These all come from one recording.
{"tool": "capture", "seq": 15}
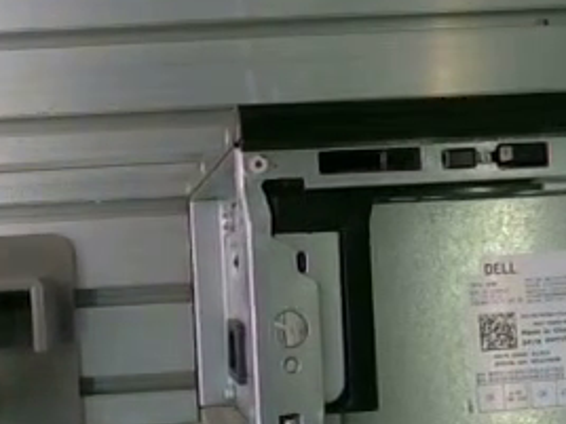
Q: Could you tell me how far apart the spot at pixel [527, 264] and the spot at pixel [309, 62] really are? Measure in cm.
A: approximately 18.7 centimetres
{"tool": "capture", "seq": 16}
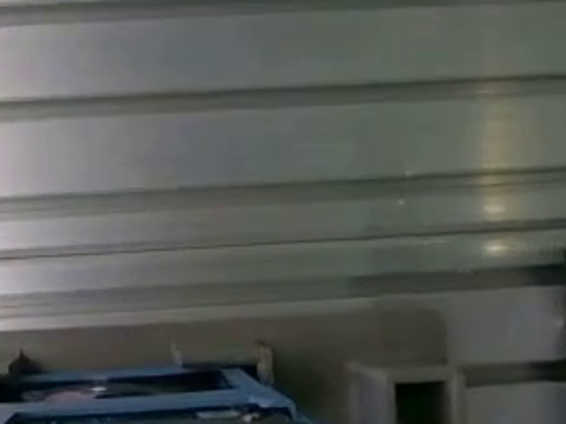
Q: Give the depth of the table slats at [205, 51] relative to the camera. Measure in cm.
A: approximately 34.6 centimetres
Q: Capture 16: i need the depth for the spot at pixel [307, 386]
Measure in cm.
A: approximately 33.8 centimetres
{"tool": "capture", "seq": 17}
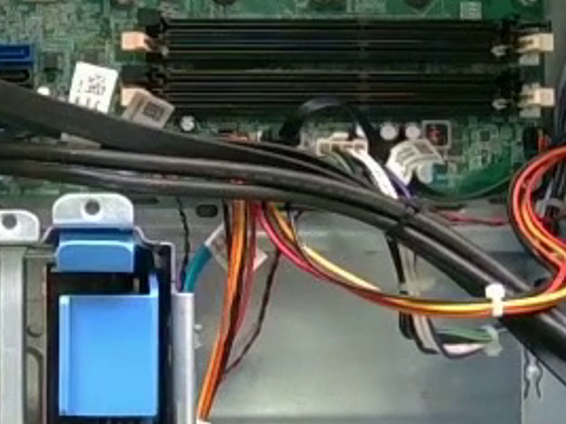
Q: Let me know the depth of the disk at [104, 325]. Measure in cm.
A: approximately 17.4 centimetres
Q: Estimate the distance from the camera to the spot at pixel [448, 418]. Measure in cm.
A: approximately 34.7 centimetres
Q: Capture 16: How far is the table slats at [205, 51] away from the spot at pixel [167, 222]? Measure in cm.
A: approximately 7.2 centimetres
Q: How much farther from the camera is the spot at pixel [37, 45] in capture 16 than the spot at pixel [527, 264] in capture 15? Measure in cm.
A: 9.6 centimetres
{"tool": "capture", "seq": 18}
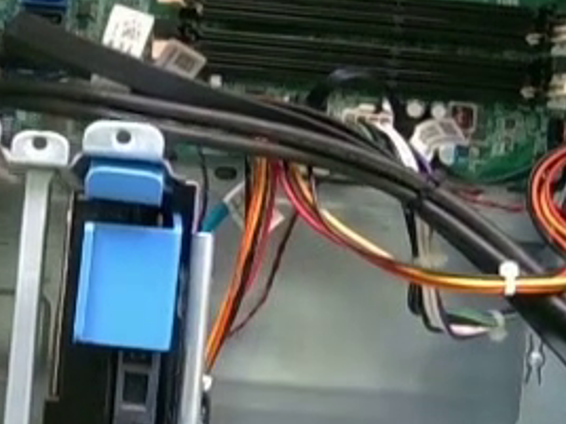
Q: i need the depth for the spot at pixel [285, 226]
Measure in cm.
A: approximately 34.2 centimetres
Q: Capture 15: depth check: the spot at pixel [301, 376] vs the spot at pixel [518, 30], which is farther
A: the spot at pixel [518, 30]
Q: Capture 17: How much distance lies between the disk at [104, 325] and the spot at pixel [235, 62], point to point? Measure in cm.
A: approximately 16.7 centimetres
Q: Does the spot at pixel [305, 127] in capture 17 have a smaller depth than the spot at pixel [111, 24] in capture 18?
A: no
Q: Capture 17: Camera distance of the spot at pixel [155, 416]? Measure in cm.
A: approximately 17.9 centimetres
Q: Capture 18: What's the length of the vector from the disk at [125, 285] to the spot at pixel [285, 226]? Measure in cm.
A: approximately 17.0 centimetres
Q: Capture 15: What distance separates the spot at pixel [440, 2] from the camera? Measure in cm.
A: approximately 41.0 centimetres
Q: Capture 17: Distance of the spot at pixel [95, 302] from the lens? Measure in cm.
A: approximately 17.4 centimetres
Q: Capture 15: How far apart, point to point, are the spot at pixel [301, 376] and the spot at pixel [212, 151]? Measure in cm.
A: approximately 19.2 centimetres
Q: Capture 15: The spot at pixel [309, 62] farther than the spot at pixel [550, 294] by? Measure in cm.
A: approximately 15.8 centimetres
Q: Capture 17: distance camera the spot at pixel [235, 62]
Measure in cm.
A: approximately 31.9 centimetres
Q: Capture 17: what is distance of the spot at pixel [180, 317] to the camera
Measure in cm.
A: approximately 18.7 centimetres
